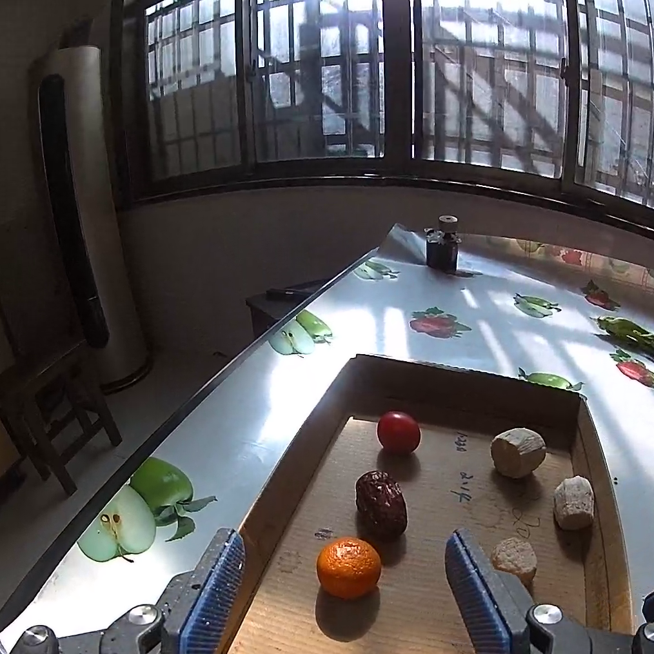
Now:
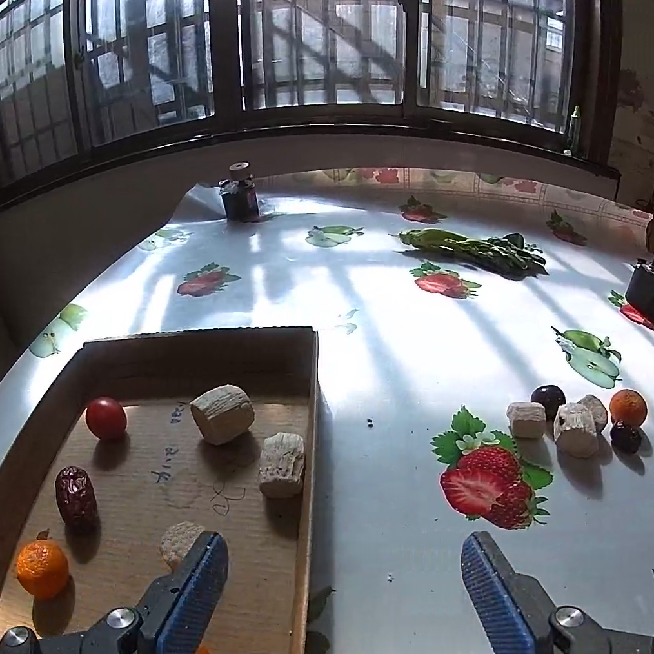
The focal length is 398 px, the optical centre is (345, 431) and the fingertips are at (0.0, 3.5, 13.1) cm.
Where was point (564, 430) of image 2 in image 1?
out of view
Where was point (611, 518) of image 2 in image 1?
out of view
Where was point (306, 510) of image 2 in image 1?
[597, 542]
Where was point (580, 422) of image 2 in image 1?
out of view
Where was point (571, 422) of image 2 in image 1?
out of view
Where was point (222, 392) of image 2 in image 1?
[526, 433]
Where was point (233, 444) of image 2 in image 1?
[523, 479]
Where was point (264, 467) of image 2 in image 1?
[570, 502]
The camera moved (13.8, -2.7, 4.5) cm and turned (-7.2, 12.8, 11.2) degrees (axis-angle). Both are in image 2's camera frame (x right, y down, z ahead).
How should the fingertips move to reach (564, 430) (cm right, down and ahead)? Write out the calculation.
Same point in image 1: out of view, so can't triangulate
Depth ≈ 22.8 cm
Right of the camera ≈ 14.1 cm
Down from the camera ≈ 0.0 cm
From the fingertips = (right, down, depth) − fingertips = (14.1, 0.0, 22.8) − (0.0, 3.5, 13.1) = (14.1, -3.5, 9.7) cm
Would closing now pinch that exact spot? no
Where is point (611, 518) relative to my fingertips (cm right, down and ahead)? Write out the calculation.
Same point in image 1: out of view, so can't triangulate
Depth ≈ 20.6 cm
Right of the camera ≈ 16.8 cm
Down from the camera ≈ 5.5 cm
From the fingertips = (right, down, depth) − fingertips = (16.8, 5.5, 20.6) − (0.0, 3.5, 13.1) = (16.8, 2.0, 7.5) cm
Would closing now pinch that exact spot? no
